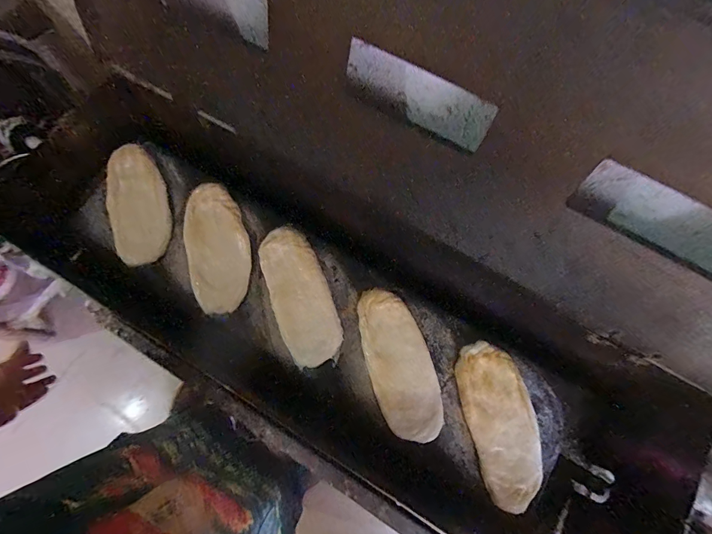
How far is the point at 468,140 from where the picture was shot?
1.337 feet

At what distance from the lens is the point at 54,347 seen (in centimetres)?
118.5

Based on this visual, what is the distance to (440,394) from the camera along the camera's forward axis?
455 millimetres

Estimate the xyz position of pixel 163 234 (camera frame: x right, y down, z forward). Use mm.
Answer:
(-290, -49, 539)

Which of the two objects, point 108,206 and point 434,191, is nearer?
point 434,191

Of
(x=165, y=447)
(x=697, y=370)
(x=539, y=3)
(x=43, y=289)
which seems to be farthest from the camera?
(x=43, y=289)

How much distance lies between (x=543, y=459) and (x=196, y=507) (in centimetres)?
42.2

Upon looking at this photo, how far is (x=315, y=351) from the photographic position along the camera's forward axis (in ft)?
1.540

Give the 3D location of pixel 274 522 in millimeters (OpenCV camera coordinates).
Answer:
(-130, 408, 572)

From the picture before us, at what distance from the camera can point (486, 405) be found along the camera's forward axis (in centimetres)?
45.2

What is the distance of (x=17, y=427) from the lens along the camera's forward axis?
3.641 ft

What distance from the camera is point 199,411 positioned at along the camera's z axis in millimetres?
654

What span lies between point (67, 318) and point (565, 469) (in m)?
1.437

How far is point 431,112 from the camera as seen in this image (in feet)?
1.365

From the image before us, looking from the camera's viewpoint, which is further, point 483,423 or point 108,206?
point 108,206

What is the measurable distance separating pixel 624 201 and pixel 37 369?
0.864 meters

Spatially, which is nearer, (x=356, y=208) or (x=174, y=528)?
(x=174, y=528)

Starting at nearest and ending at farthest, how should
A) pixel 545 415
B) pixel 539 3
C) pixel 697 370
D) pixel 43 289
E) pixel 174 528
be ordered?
pixel 539 3 < pixel 174 528 < pixel 697 370 < pixel 545 415 < pixel 43 289

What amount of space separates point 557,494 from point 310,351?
1.453 ft

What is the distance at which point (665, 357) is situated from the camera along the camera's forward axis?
0.398 metres

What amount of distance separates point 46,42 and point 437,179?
78.6 cm

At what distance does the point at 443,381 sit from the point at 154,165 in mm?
529

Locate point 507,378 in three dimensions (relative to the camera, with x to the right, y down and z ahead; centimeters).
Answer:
(19.2, 14.2, 45.7)
